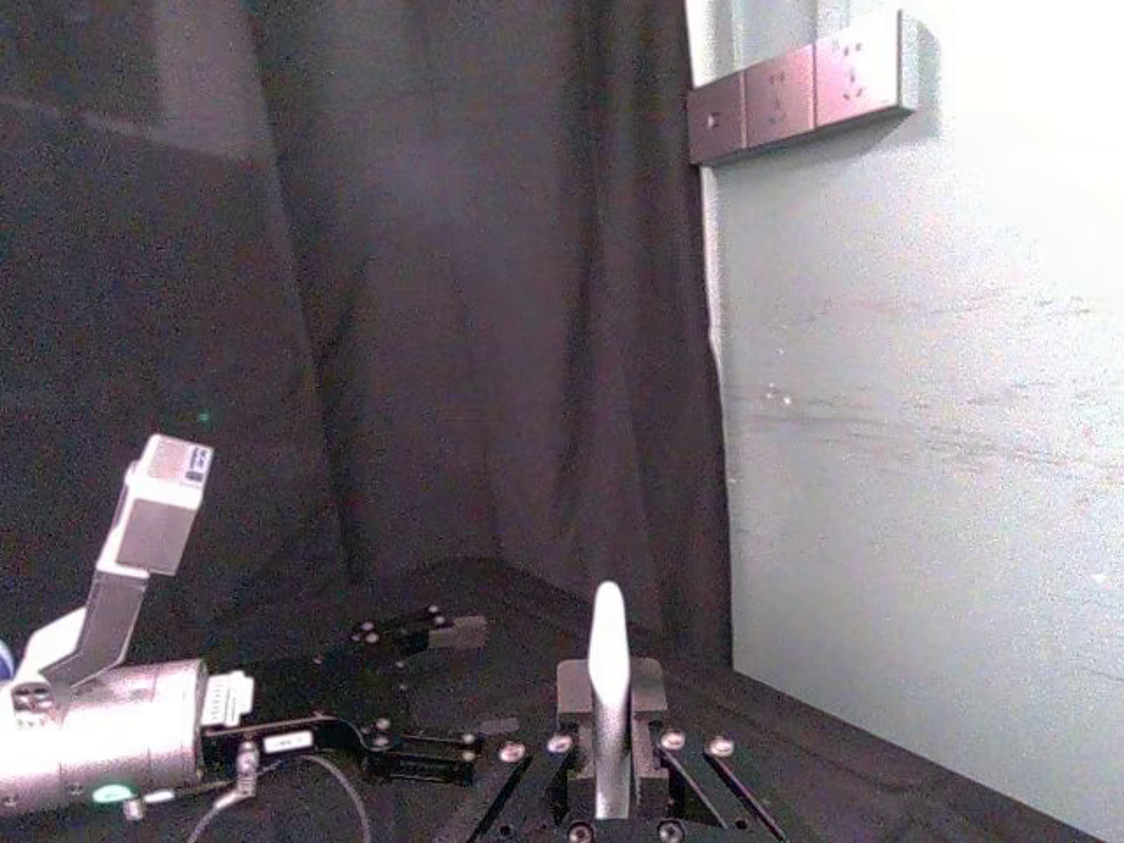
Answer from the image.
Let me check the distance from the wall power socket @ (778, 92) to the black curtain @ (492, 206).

34.1 centimeters

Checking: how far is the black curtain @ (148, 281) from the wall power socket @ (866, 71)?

73.1 centimeters

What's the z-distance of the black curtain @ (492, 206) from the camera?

81.8 centimeters

